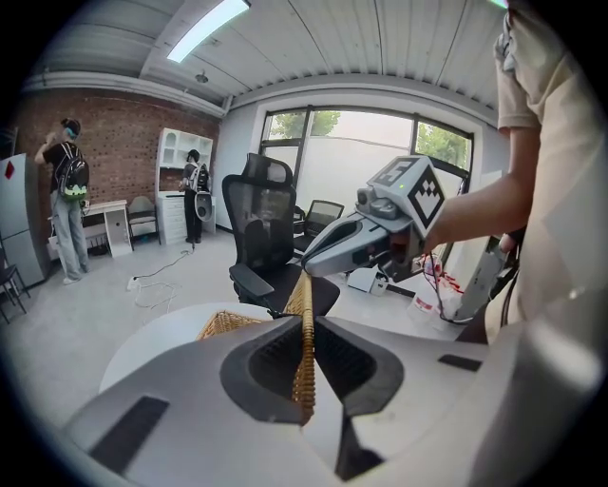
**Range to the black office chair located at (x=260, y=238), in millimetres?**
872 mm

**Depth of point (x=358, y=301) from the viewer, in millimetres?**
1539 mm

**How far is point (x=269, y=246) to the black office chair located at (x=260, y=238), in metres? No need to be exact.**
0.09 m

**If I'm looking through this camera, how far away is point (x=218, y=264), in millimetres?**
1747 mm

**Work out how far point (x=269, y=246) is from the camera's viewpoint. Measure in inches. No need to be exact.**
37 in

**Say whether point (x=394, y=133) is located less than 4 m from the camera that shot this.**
yep

